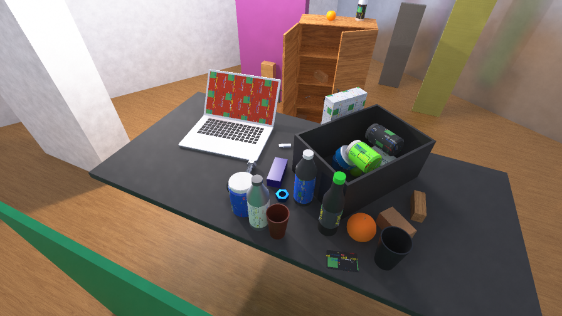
- Tell me which of the cup near 277,215 and point 57,95 sits nearer to the lens.
= cup near 277,215
- What's the z-distance of the laptop near 235,116 from the camera? (Unit: metres) Just the number.
= 1.21
- Estimate depth: the block near 418,206. (Unit: metres) Just the number.
= 0.85
- Has point 382,246 got more than 1 metre of space between it and the camera? Yes or no?
= No.
- Guess how far point 299,7 is from the lens. (Unit: metres) Just the number.
= 2.14
